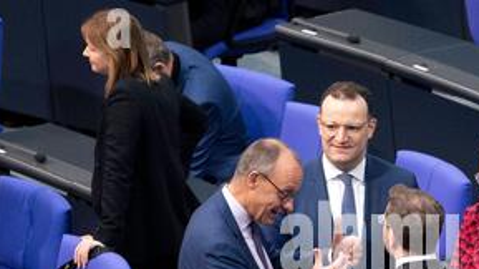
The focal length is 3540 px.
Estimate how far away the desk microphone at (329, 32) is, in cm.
1574.6
